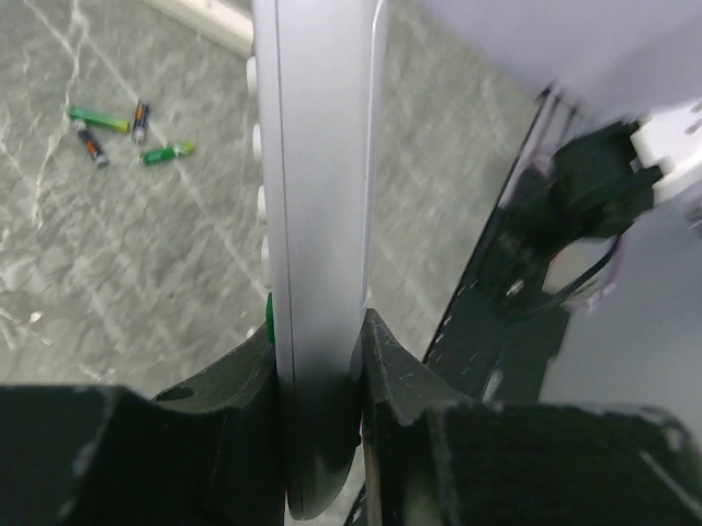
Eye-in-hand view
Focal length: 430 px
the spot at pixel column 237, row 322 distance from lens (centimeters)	33.1
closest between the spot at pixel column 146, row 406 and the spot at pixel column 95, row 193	spot at pixel column 146, row 406
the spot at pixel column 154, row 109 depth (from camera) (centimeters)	37.9
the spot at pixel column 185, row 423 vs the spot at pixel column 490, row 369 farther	spot at pixel column 490, row 369
